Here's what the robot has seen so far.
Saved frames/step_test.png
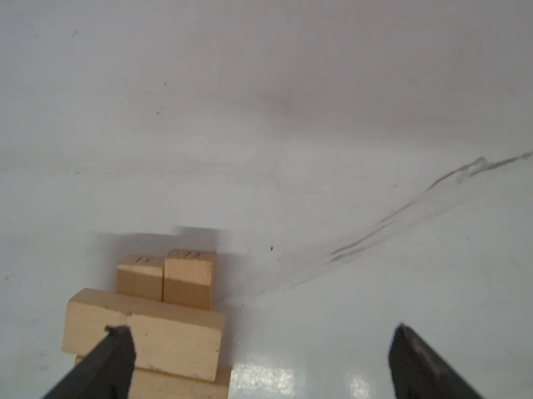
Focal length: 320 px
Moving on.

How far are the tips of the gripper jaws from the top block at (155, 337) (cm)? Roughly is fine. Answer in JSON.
{"answer_cm": 8}

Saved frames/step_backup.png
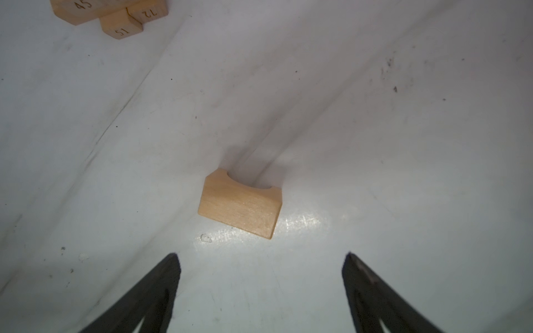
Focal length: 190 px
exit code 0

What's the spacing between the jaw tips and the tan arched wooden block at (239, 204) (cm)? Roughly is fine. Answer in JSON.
{"answer_cm": 5}

